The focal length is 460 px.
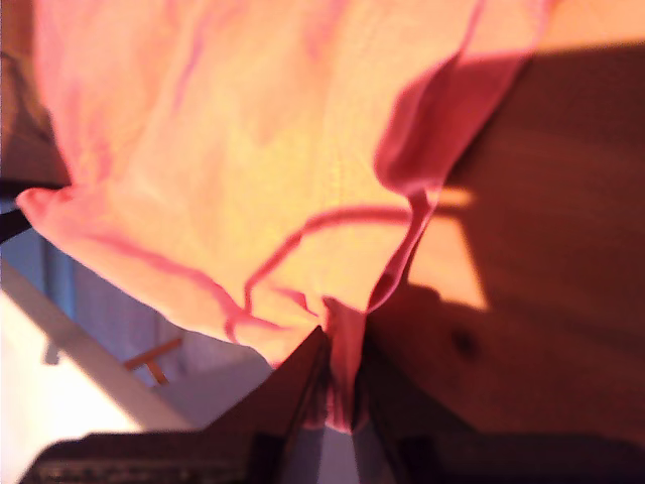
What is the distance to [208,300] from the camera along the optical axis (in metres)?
0.172

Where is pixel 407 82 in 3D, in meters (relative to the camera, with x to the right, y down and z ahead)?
(0.018, -0.037, 0.106)

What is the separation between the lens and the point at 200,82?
154 mm

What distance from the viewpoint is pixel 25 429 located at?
14.50 inches

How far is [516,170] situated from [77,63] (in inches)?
8.37

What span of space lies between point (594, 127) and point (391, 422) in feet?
0.227

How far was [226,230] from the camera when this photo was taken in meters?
0.163

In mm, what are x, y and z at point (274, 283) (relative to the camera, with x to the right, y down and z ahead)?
(-18, 14, 149)

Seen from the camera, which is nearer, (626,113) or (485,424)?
(626,113)

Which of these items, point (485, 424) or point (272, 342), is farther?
point (272, 342)

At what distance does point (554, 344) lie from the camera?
0.337 feet

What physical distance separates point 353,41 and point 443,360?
0.085 meters

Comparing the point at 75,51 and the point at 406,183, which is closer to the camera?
the point at 406,183

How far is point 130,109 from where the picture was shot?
195mm

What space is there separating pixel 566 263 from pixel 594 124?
0.029m

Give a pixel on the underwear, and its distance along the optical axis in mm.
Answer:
[251, 150], 148 mm

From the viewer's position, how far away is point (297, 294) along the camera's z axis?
0.142 meters

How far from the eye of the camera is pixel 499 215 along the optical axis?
10.6 centimetres
